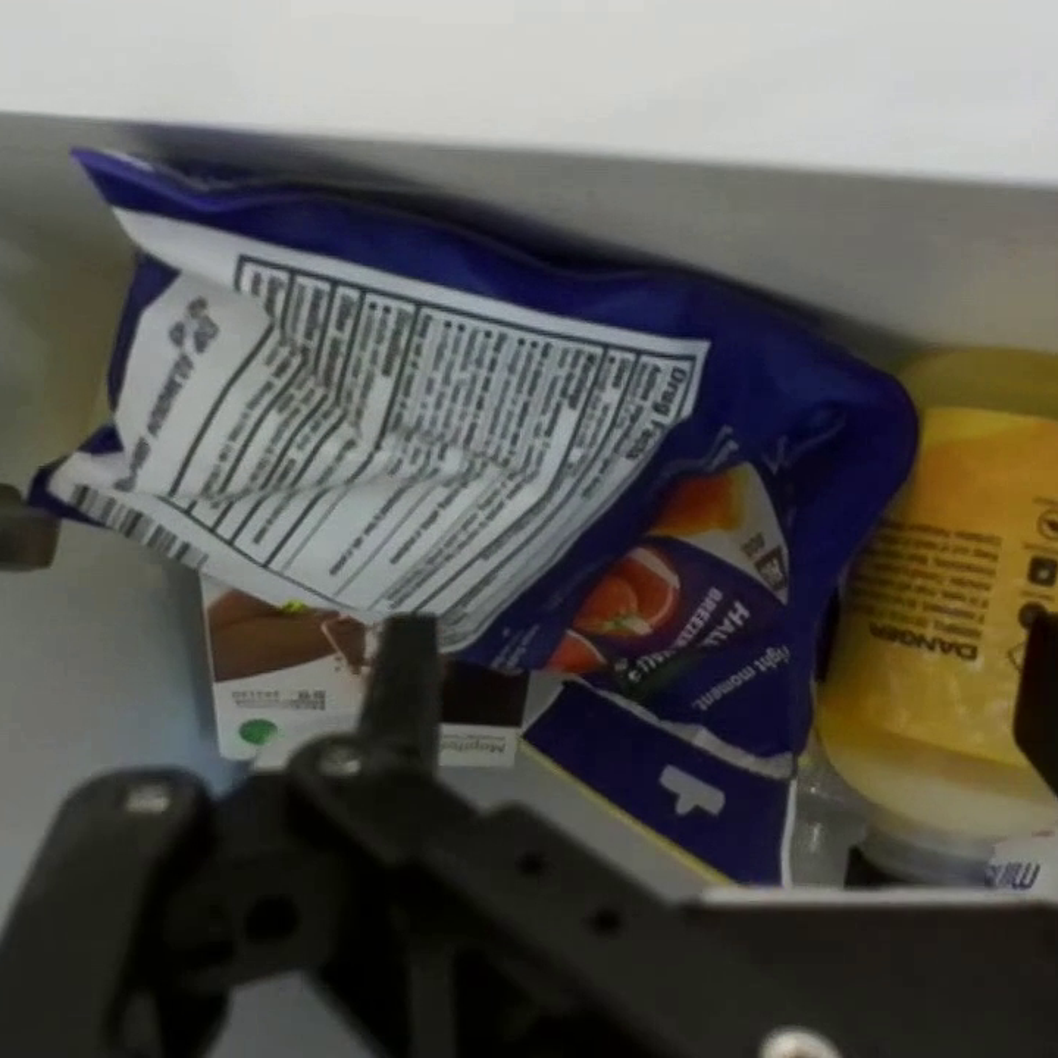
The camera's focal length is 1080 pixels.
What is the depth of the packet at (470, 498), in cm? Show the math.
Actual span ≈ 13.8 cm
Edges: (107, 383), (820, 609)
Span in pixels = √((820 - 107)² + (609 - 383)²) = 748 px
Distance from the camera = focal length × actual span / span in pixels = 1080 × 13.8 / 748 = 19.9 cm
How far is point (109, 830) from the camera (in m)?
0.10
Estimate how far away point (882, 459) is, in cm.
19.2
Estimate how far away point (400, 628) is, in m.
0.15
